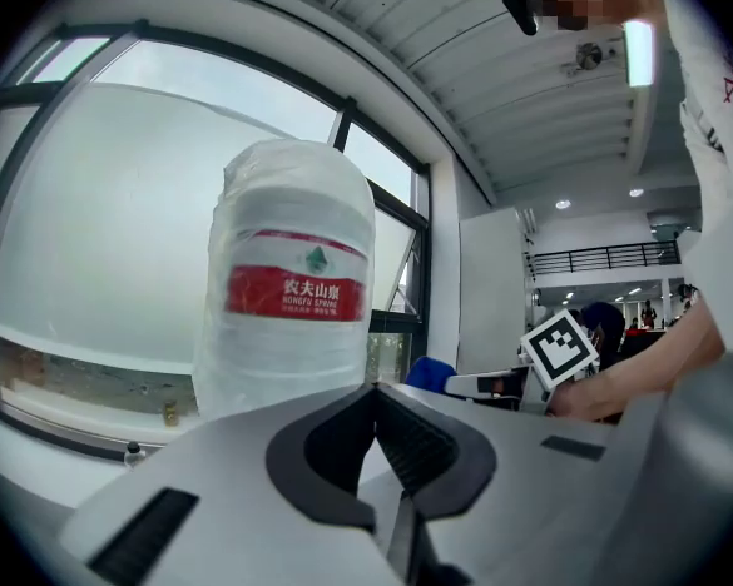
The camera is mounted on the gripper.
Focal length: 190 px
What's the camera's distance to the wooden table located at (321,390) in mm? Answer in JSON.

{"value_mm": null}

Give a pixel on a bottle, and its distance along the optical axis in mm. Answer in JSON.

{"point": [288, 347], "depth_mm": 199}

